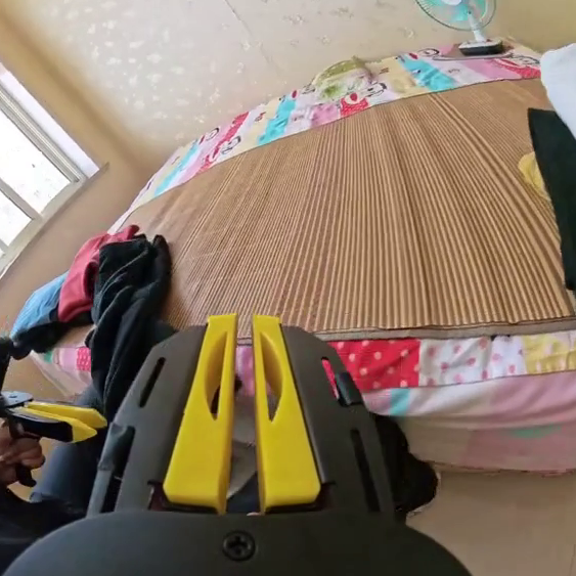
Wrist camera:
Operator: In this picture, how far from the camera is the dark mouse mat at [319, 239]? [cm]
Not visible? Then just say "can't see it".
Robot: can't see it
